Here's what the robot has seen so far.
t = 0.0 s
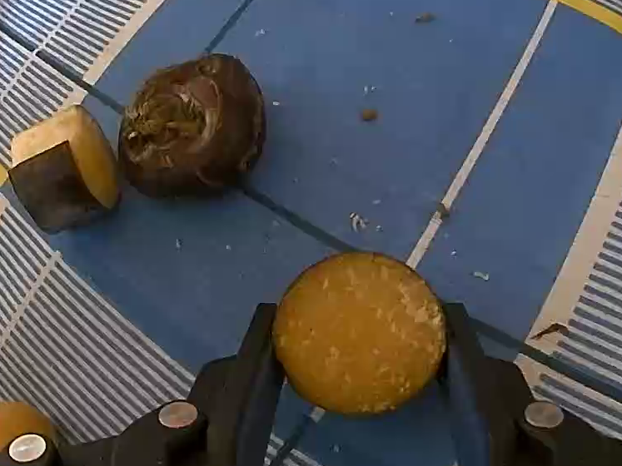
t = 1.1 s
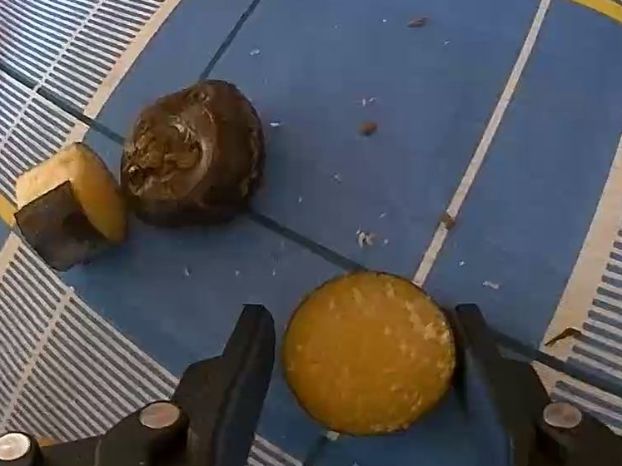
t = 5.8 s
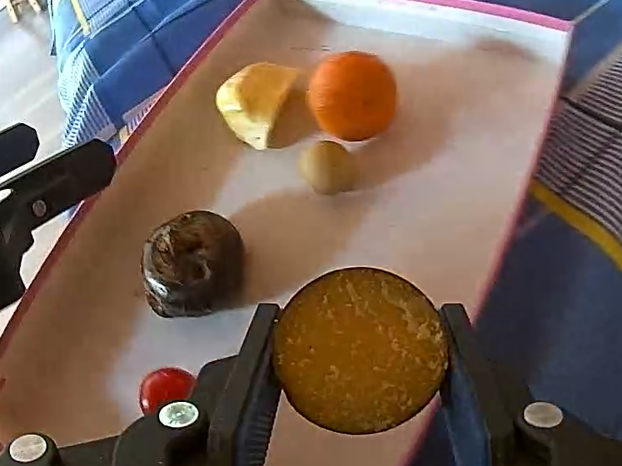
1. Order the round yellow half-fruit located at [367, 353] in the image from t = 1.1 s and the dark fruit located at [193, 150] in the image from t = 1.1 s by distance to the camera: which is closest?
The round yellow half-fruit
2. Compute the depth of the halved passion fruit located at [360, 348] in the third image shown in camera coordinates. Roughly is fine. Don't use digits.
Ninety-nine millimetres
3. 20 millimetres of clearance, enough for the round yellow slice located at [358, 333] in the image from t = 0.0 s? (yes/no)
No
